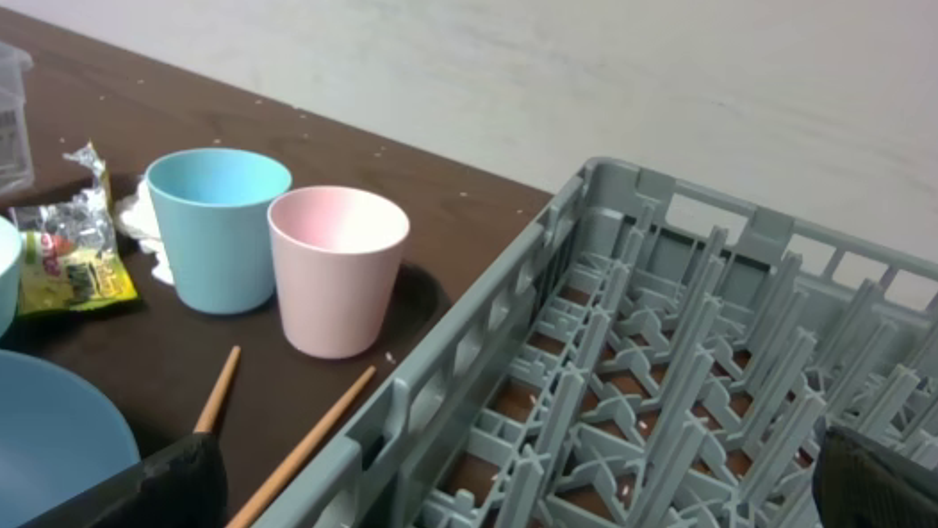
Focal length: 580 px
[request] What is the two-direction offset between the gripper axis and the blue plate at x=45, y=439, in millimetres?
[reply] 193 millimeters left, 88 millimeters down
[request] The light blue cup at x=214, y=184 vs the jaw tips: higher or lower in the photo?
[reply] higher
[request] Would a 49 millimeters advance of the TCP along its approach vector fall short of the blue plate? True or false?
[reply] true
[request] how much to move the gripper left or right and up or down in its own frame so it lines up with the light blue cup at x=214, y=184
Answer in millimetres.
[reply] 192 millimeters left, 30 millimeters down
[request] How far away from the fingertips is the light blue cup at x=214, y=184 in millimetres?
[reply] roughly 335 millimeters
